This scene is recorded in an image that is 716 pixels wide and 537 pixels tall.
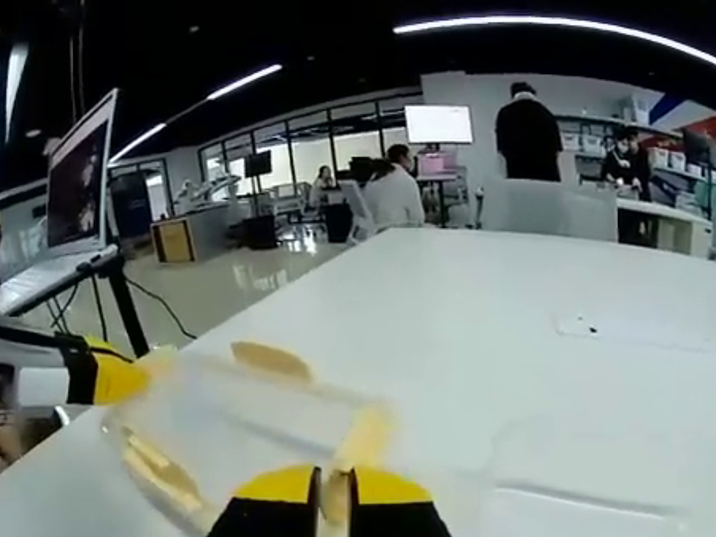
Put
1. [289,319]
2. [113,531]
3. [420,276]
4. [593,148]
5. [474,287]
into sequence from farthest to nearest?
[593,148] → [420,276] → [474,287] → [289,319] → [113,531]

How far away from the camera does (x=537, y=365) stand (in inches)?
11.51

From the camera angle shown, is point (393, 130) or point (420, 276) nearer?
point (420, 276)

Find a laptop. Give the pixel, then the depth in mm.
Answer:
(73, 192), 388 mm

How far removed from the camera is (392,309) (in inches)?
18.08

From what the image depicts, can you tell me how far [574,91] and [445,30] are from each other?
1795 mm

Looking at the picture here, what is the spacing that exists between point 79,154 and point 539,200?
3.570 ft

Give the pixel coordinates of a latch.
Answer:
(365,441)

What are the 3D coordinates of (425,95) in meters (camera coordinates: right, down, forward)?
(0.937, -2.336, 4.005)

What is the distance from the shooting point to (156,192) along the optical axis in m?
4.62

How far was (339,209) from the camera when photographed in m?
3.86

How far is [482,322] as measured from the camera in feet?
1.30

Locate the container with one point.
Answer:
[239,414]

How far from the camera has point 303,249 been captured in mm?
3953

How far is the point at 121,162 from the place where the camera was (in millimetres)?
4289

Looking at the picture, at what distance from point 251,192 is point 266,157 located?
823mm

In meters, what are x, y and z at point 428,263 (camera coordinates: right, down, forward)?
(0.142, -0.011, 0.662)

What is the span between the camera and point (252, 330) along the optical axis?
430 millimetres

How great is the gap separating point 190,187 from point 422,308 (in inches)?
190.78
